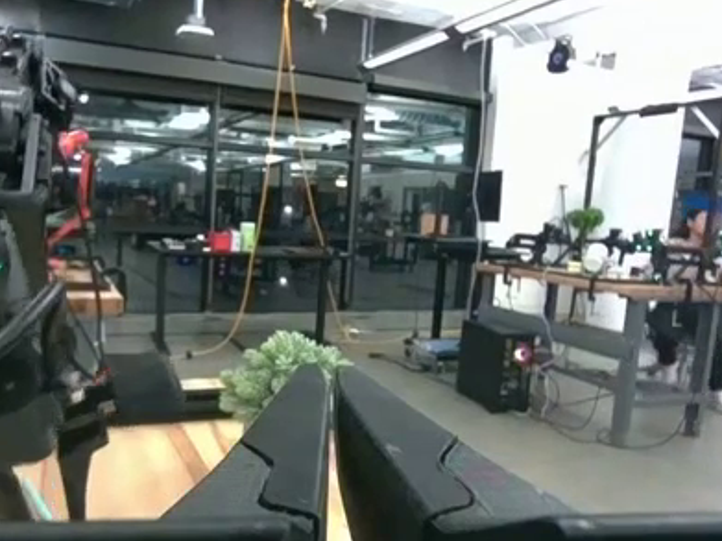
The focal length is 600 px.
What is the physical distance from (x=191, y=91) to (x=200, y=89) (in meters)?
0.08

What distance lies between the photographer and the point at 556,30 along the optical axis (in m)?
5.41

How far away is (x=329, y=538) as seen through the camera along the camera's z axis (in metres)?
0.51

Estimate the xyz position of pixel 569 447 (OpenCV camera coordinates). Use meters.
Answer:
(1.033, 0.890, 3.127)

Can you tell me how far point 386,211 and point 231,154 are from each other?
4.801ft

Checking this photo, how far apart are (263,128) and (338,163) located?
725 mm

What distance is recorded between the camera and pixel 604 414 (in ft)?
11.90

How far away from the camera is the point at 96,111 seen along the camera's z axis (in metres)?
4.56

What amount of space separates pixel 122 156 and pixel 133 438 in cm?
443.8

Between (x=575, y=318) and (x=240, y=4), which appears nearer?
(x=575, y=318)

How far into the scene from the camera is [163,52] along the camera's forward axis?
4.63m

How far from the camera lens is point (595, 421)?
353.2cm

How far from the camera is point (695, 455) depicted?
125.82 inches

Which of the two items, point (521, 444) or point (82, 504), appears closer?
point (82, 504)

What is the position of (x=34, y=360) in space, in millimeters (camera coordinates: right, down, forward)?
(-150, 41, 258)

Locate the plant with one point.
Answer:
(287, 368)

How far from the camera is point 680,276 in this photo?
3.33 metres
